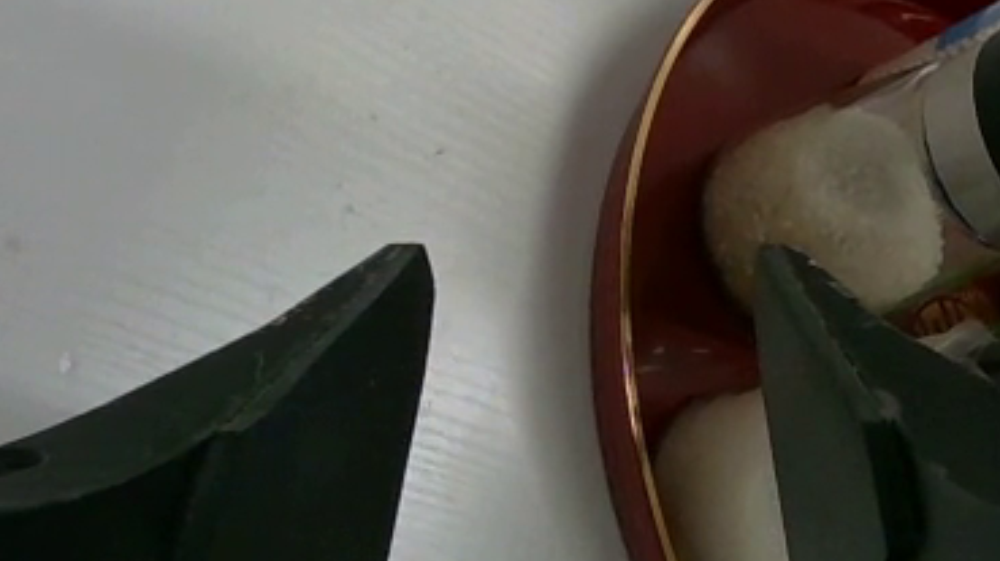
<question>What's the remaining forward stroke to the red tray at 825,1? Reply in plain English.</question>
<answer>Around 19 centimetres forward.</answer>
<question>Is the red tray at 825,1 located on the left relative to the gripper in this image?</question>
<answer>no</answer>
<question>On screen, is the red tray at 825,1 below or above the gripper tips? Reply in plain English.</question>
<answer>In the 2D image, the red tray at 825,1 is above the gripper tips.</answer>
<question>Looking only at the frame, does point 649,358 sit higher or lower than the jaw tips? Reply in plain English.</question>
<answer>In the frame, point 649,358 appears lower than the jaw tips.</answer>
